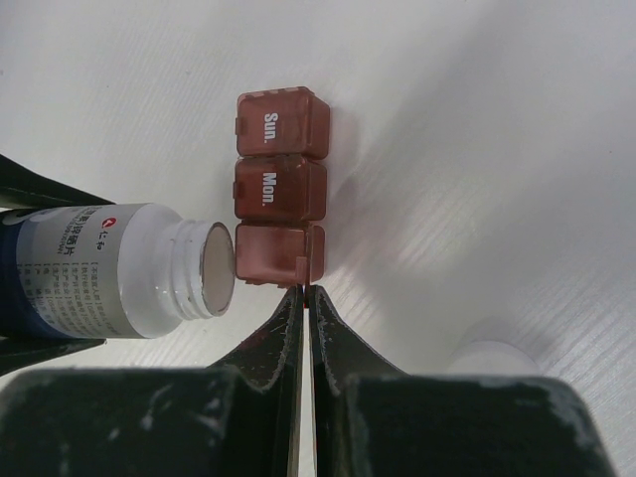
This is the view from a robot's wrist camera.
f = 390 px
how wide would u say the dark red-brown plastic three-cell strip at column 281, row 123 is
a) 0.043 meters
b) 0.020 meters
a
